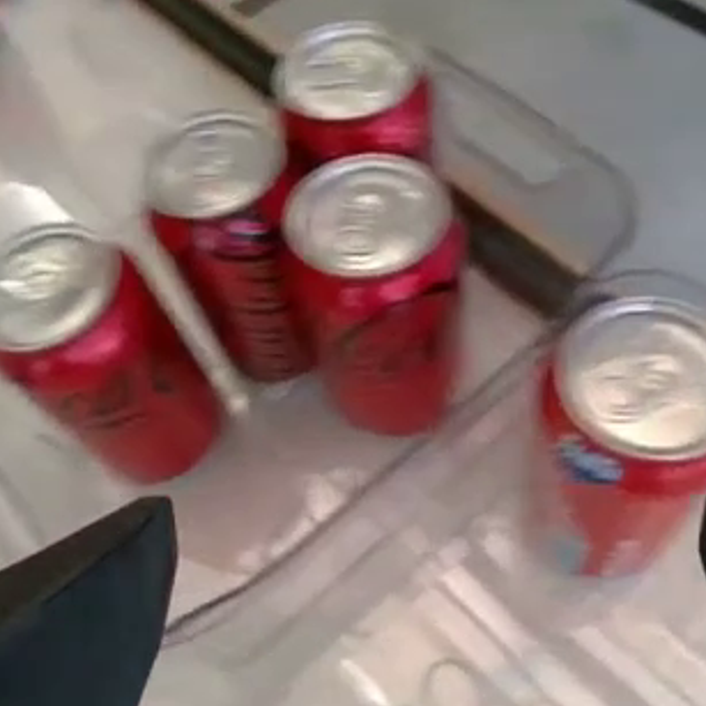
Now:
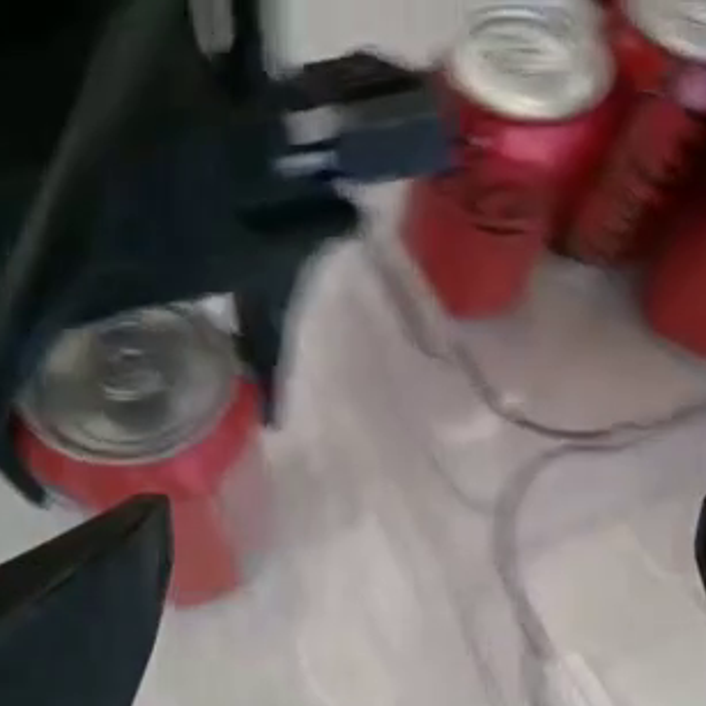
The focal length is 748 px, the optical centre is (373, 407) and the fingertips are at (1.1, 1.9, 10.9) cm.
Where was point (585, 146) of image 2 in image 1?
[136, 328]
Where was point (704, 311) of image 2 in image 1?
[364, 405]
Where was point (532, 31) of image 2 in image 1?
[46, 248]
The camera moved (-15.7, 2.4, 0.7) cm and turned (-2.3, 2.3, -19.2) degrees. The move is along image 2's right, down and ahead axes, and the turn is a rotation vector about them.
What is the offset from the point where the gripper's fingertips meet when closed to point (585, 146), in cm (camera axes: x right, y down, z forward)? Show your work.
Match in image 1: (136, 328)
Lens distortion: small
Without the rotation = (136, 328) rotated by (2.3, -2.3, 19.2) degrees = (146, 217)
Parallax in x = 146 − 585 = -439 px
Pixels from centre = 146 − 373 = -227 px
Depth = (focal length × move right − pixels from centre × move ahead) ÷ parallax = (748 × (-15.7) − (-227) × 0.7) ÷ (-439) = (-11743.6 − (-158.9)) ÷ (-439) = -11584.7 ÷ (-439) = 26.4 cm
Right of the camera = (x − centre x) × depth ÷ focal length = (585 − 373) × 26.4 ÷ 748 = 7.5 cm
Down from the camera = (y − centre y) × depth ÷ focal length = (146 − 407) × 26.4 ÷ 748 = -9.2 cm
Offset = (right, down, depth) − fingertips = (7.5, -9.2, 26.4) − (1.1, 1.9, 10.9) = (6.4, -11.1, 15.5) cm
If I closed now, would that point be between the fingertips? no
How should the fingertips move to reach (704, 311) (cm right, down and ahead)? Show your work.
Match in image 1: (364, 405)
Lens distortion: small
Without the rotation = (364, 405) rotated by (2.3, -2.3, 19.2) degrees = (341, 368)
Parallax in x = 341 − 704 = -363 px
Pixels from centre = 341 − 373 = -32 px
Depth = (focal length × move right − pixels from centre × move ahead) ÷ parallax = (748 × (-15.7) − (-32) × 0.7) ÷ (-363) = (-11743.6 − (-22.4)) ÷ (-363) = -11721.2 ÷ (-363) = 32.3 cm
Right of the camera ≈ 14.4 cm
Down from the camera ≈ -4.1 cm
Offset = (right, down, depth) − fingertips = (14.4, -4.1, 32.3) − (1.1, 1.9, 10.9) = (13.3, -6.0, 21.4) cm
If I closed now, would that point be between the fingertips? no
